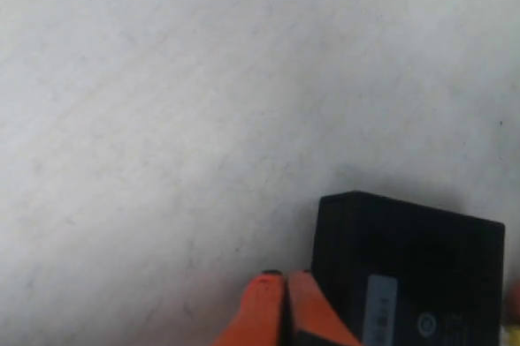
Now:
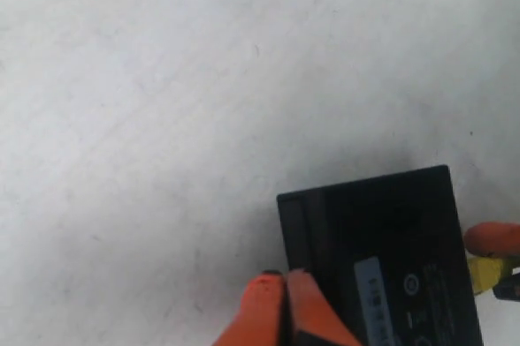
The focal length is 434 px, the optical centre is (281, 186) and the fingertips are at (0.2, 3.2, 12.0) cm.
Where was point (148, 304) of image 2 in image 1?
[128, 304]
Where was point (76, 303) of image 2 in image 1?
[40, 299]
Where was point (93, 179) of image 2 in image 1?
[68, 149]
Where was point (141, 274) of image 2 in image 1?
[122, 267]
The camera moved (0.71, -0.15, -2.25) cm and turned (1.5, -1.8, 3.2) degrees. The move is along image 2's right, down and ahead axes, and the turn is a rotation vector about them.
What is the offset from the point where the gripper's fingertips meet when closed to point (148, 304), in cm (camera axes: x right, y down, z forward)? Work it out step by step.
Same point in image 1: (128, 304)
Lens distortion: small
Without the rotation = (128, 304) rotated by (-1.5, 1.8, -3.2) degrees = (149, 323)
Parallax in y = 323 - 304 = 19 px
Pixels from centre = 323 - 186 = 137 px
Depth = (focal length · move down - pixels from centre · move ahead) / parallax = (434 · (-0.15) - 137 · (-2.25)) / 19 = (-65.1 - (-308.25)) / 19 = 243.15 / 19 = 12.8 cm
Right of the camera = (x - centre x) · depth / focal length = (148 - 281) · 12.8 / 434 = -3.9 cm
Down from the camera = (y - centre y) · depth / focal length = (304 - 186) · 12.8 / 434 = 3.5 cm
Offset = (right, down, depth) - fingertips = (-3.9, 3.5, 12.8) - (0.2, 3.2, 12.0) = (-4.1, 0.3, 0.8) cm
Between the fingers? maybe
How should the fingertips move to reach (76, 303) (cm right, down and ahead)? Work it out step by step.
Same point in image 1: (40, 299)
Lens distortion: small
Without the rotation = (40, 299) rotated by (-1.5, 1.8, -3.2) degrees = (63, 322)
Parallax in y = 322 - 303 = 19 px
Pixels from centre = 322 - 186 = 136 px
Depth = (focal length · move down - pixels from centre · move ahead) / parallax = (434 · (-0.15) - 136 · (-2.25)) / 19 = (-65.1 - (-306)) / 19 = 240.9 / 19 = 12.7 cm
Right of the camera = (x - centre x) · depth / focal length = (76 - 281) · 12.7 / 434 = -6.0 cm
Down from the camera = (y - centre y) · depth / focal length = (303 - 186) · 12.7 / 434 = 3.4 cm
Offset = (right, down, depth) - fingertips = (-6.0, 3.4, 12.7) - (0.2, 3.2, 12.0) = (-6.2, 0.2, 0.7) cm
Between the fingers? no
